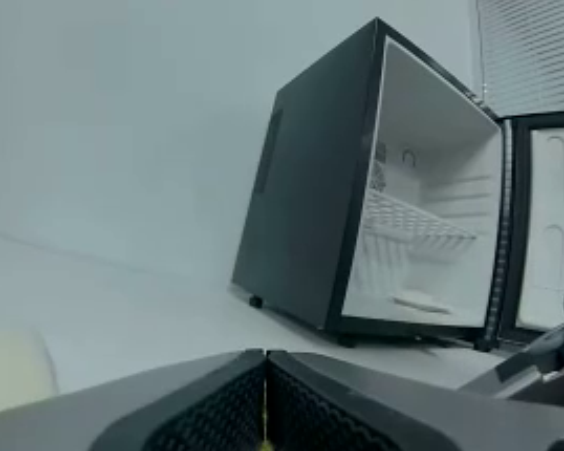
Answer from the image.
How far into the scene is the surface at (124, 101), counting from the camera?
Roughly 60 cm from the viewpoint.

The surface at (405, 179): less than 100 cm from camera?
yes

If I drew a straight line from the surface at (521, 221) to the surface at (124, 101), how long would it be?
Roughly 85 cm.

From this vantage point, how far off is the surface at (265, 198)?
Looks like 64 cm.

